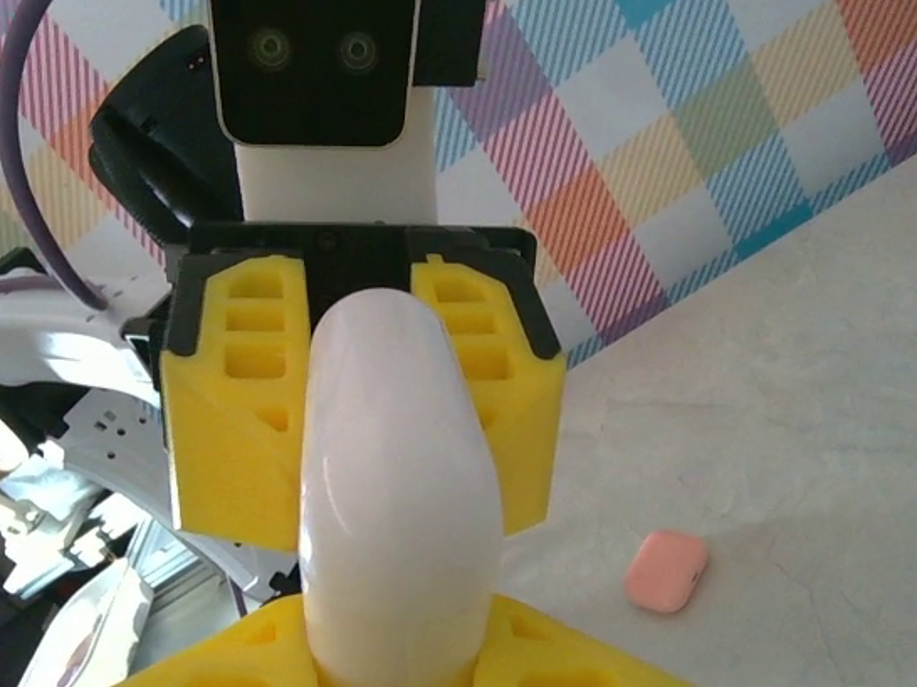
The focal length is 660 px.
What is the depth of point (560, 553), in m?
0.54
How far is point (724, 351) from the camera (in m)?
0.60
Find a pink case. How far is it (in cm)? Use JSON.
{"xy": [665, 570], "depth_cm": 44.9}
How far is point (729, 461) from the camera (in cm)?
50.4
